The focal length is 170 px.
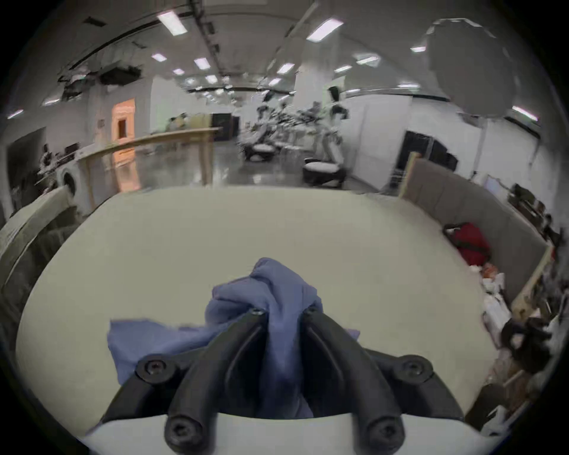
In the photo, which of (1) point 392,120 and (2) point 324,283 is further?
(1) point 392,120

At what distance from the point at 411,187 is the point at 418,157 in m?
0.237

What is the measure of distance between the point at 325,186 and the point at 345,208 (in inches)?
68.77

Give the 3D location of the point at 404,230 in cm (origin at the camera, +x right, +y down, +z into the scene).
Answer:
(54.5, 1.1, 64.4)

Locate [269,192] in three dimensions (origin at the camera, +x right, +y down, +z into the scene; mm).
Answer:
(-75, -175, 812)

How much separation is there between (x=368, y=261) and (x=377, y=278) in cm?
6.8

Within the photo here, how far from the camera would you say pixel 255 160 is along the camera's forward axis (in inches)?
130.79

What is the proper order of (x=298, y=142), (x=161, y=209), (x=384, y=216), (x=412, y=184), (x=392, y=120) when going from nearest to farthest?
1. (x=161, y=209)
2. (x=384, y=216)
3. (x=412, y=184)
4. (x=392, y=120)
5. (x=298, y=142)

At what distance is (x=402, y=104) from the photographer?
1717 millimetres

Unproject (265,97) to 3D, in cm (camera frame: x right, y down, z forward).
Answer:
(-39.1, -267.3, 277.2)

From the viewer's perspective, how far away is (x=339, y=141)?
222.4 cm

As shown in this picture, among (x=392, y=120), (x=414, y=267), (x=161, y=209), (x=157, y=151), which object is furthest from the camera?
(x=157, y=151)

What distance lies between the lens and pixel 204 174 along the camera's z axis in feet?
4.819

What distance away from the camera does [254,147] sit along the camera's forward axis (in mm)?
3147

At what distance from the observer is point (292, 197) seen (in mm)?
791

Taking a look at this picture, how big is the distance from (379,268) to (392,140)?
8.856ft

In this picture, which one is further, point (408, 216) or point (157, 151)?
point (157, 151)

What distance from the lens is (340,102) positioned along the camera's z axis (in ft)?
6.094

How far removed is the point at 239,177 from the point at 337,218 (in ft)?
7.196

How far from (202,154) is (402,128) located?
274.6 cm

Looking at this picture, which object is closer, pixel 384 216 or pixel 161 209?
pixel 161 209

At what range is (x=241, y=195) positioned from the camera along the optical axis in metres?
0.743

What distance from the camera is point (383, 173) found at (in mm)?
2438
